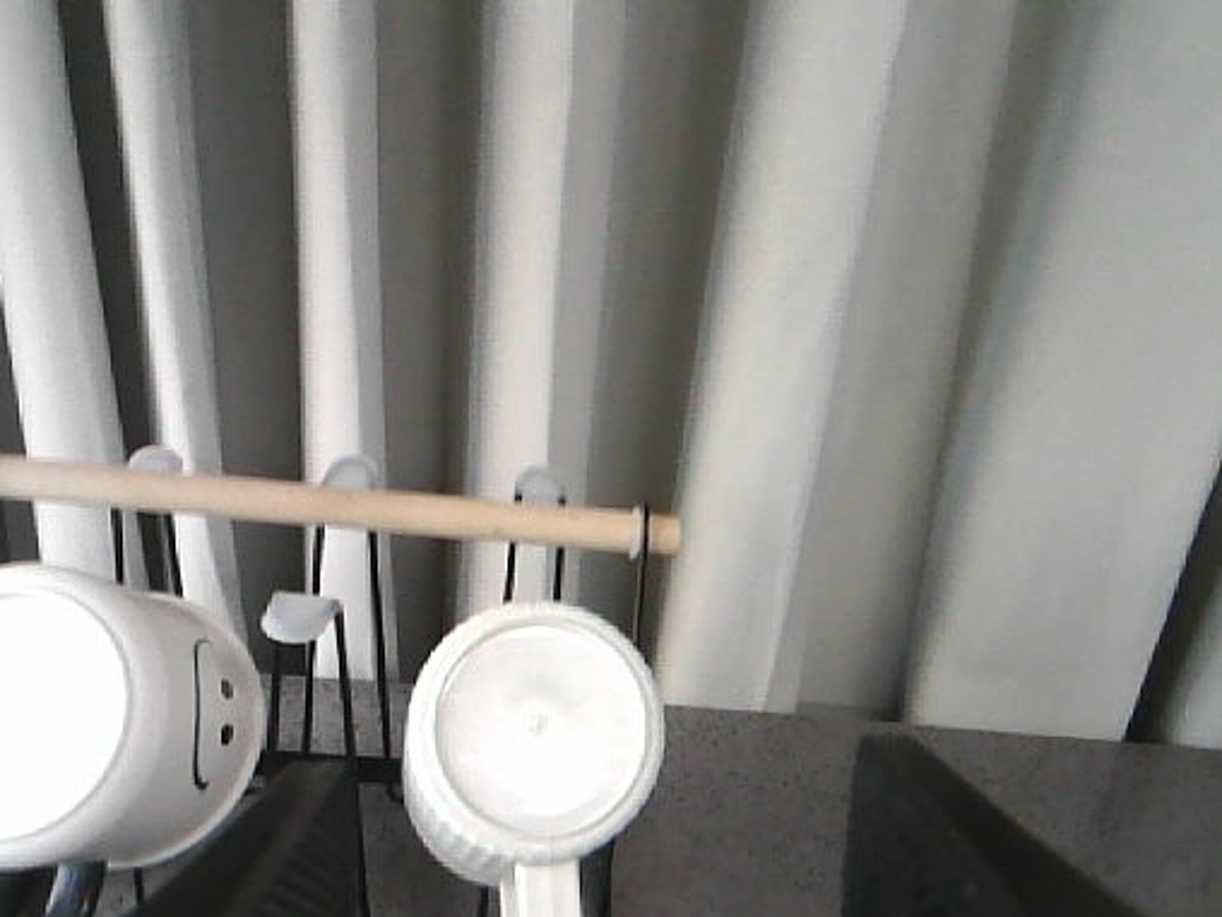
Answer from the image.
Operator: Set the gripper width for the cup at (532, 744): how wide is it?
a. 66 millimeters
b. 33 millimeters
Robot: a. 66 millimeters
